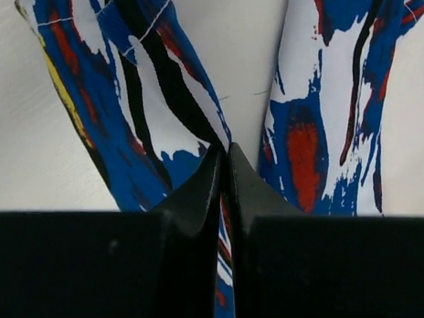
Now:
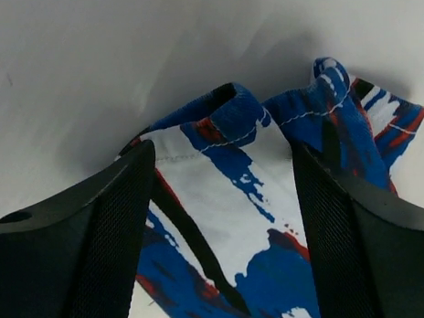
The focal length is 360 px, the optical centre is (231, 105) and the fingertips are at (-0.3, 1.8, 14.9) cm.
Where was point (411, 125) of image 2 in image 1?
[416, 11]
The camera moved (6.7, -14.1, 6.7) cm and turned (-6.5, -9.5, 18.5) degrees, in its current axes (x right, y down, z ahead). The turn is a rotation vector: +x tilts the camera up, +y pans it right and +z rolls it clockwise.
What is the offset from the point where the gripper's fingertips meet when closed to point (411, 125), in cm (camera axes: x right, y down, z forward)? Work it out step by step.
In image 1: (416, 11)
Lens distortion: small
Corrected for the turn = (416, 11) rotated by (6.5, 9.5, -18.5) degrees = (455, -120)
Disparity in y = -120 - 125 = -245 px
Pixels from centre = -120 - 105 = -225 px
Depth = (focal length · move down - pixels from centre · move ahead) / disparity = (360 · (-14.1) - (-225) · 6.7) / (-245) = (-5076 - (-1507.5)) / (-245) = -3568.5 / (-245) = 14.6 cm
Right of the camera = (x - centre x) · depth / focal length = (411 - 231) · 14.6 / 360 = 7.3 cm
Down from the camera = (y - centre y) · depth / focal length = (125 - 105) · 14.6 / 360 = 0.8 cm
From the fingertips = (right, down, depth) - fingertips = (7.3, 0.8, 14.6) - (-0.3, 1.8, 14.9) = (7.6, -1.0, -0.3) cm
Is that point where the fingertips would close? no
